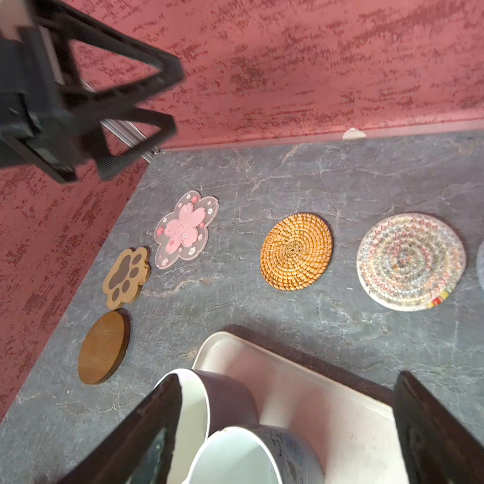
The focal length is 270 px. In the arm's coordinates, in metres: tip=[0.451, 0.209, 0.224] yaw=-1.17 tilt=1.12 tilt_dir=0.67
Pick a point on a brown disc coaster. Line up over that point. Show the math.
Brown disc coaster: at (297, 247)
Going straight down, the gripper lands at: (388, 411)
Offset right in the image: about -0.078 m
Offset up in the image: about 0.179 m
Image right, in the arm's axes = (cos(yaw), sin(yaw)) = (cos(-1.17), sin(-1.17)) = (0.390, -0.921)
Image up, in the arm's axes = (-sin(yaw), cos(yaw)) = (0.921, 0.390)
Move = offset right * image right + offset up * image up = -0.078 * (0.390, -0.921) + 0.179 * (0.921, 0.390) = (0.134, 0.142) m
New position = tip + move = (0.451, 0.209) + (0.134, 0.142) = (0.585, 0.351) m
Length of the move = sqrt(0.134^2 + 0.142^2) = 0.195 m
Lined up to begin with (within 0.02 m)? 0.195 >= 0.02, so no
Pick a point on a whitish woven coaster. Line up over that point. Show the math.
Whitish woven coaster: at (410, 251)
Going straight down, the gripper lands at: (388, 411)
Offset right in the image: about 0.054 m
Offset up in the image: about 0.139 m
Image right, in the arm's axes = (cos(yaw), sin(yaw)) = (cos(-1.17), sin(-1.17)) = (0.390, -0.921)
Image up, in the arm's axes = (-sin(yaw), cos(yaw)) = (0.921, 0.390)
Move = offset right * image right + offset up * image up = 0.054 * (0.390, -0.921) + 0.139 * (0.921, 0.390) = (0.149, 0.004) m
New position = tip + move = (0.451, 0.209) + (0.149, 0.004) = (0.600, 0.213) m
Length of the move = sqrt(0.149^2 + 0.004^2) = 0.149 m
Lined up to begin with (within 0.02 m)? 0.149 >= 0.02, so no
